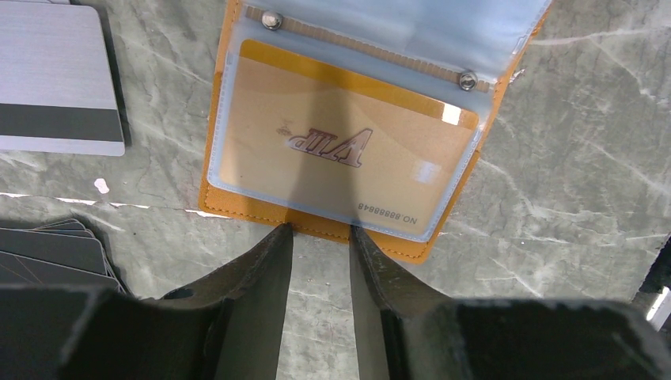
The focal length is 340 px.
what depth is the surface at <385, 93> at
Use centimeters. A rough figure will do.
12 cm
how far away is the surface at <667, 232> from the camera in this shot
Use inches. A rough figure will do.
6 in
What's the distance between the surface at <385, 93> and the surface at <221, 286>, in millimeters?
80 mm
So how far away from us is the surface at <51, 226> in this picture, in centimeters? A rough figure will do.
15 cm
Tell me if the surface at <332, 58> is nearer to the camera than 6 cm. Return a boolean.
False
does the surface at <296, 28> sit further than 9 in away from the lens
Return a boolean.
False
